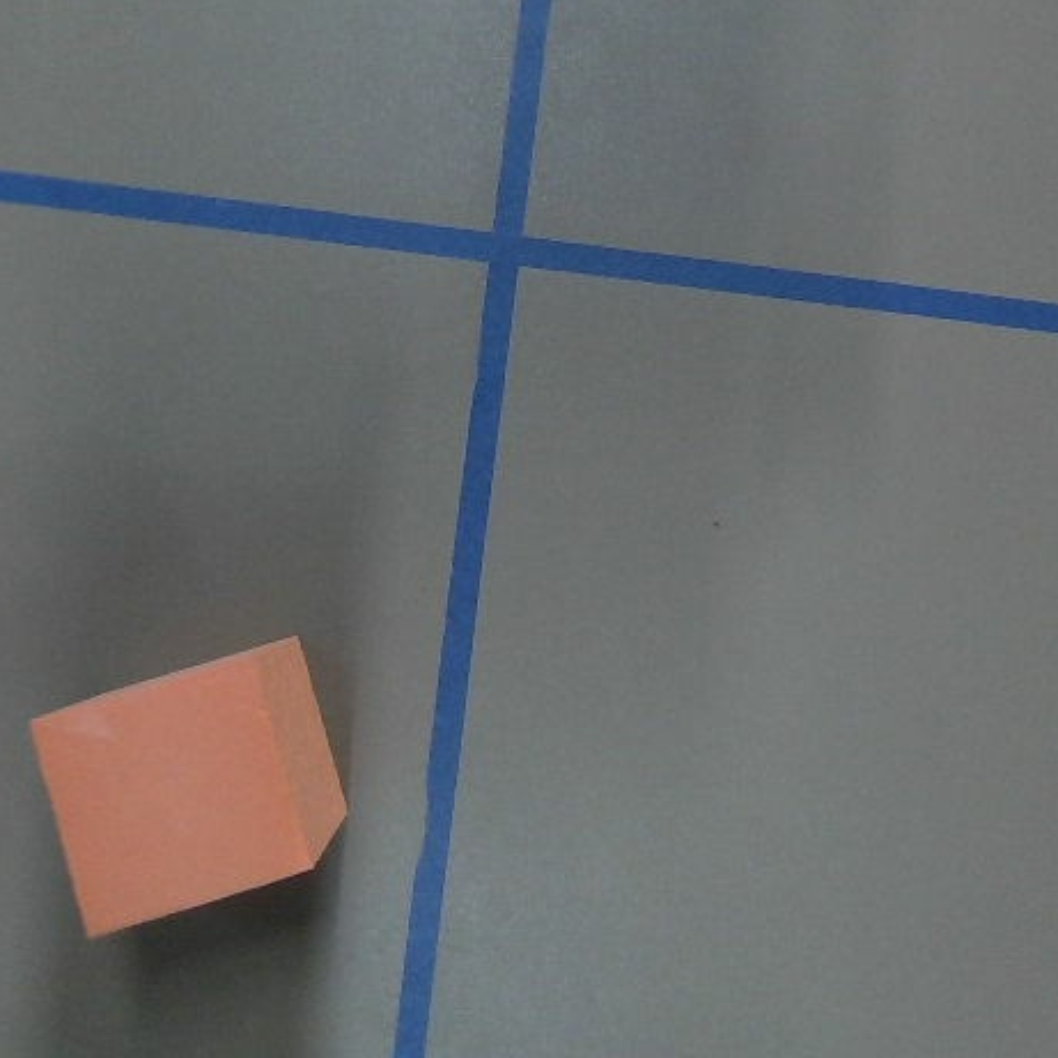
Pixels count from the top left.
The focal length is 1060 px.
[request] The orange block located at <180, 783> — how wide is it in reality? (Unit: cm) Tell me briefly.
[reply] Edge to edge, the orange block located at <180, 783> spans 7.9cm.
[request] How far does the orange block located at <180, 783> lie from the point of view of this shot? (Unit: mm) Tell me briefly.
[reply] Looking through the camera, the orange block located at <180, 783> is about 278mm away.
